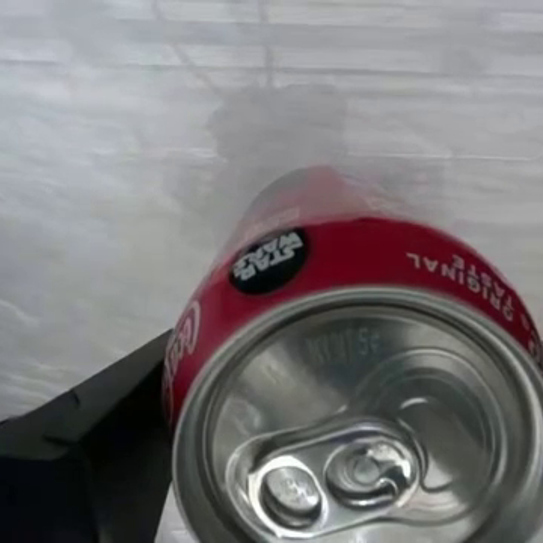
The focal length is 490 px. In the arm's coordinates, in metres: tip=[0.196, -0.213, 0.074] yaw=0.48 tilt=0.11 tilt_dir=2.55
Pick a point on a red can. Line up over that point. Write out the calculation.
Red can: pixel (362, 400)
Going straight down, the gripper lands at: (353, 356)
Gap right in the picture ≈ 0.000 m
Gap up in the picture ≈ 0.010 m (measured in the arm's xy plane; from this camera angle, the point appears below the landing spot)
Picture right, in the arm's axes = (cos(yaw), sin(yaw)) = (cos(0.48), sin(0.48)) = (0.887, 0.462)
Picture up, in the arm's axes = (-sin(yaw), cos(yaw)) = (-0.462, 0.887)
Move = gap right × picture right + gap up × picture up = 0.000 × (0.887, 0.462) + 0.010 × (-0.462, 0.887) = (-0.005, 0.009) m
Goal = tip + move = (0.196, -0.213) + (-0.005, 0.009) = (0.191, -0.204) m
Distance to move = √((-0.005)² + 0.009²) = 0.010 m
Lined up before the move (within 0.02 m)? 0.010 < 0.02, so yes
